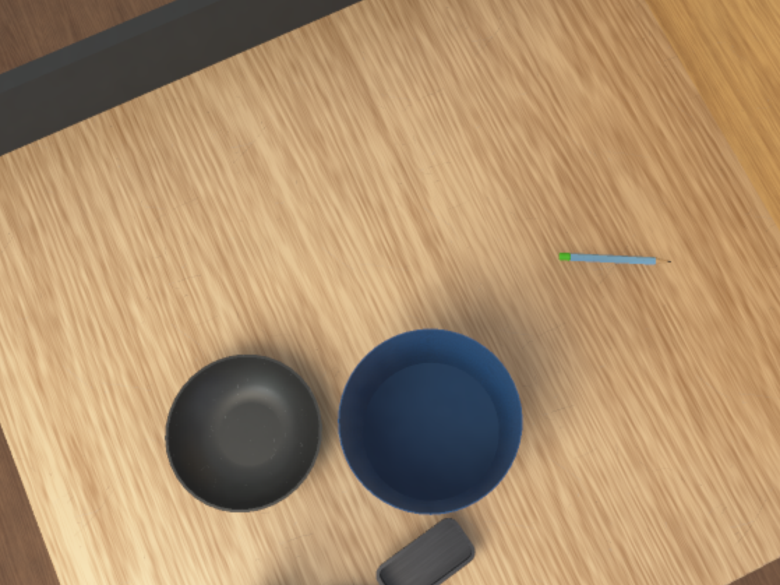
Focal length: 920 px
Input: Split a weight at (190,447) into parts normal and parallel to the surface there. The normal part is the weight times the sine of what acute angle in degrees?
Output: 48
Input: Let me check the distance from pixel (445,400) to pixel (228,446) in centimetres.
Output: 23.5
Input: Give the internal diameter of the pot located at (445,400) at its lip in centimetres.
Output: 16.5
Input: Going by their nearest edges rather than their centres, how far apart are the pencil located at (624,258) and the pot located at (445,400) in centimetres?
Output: 16.1
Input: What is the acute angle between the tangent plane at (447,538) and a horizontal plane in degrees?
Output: 0
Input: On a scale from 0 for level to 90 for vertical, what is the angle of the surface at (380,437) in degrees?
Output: 0
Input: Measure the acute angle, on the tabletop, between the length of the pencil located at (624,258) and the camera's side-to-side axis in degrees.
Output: 3
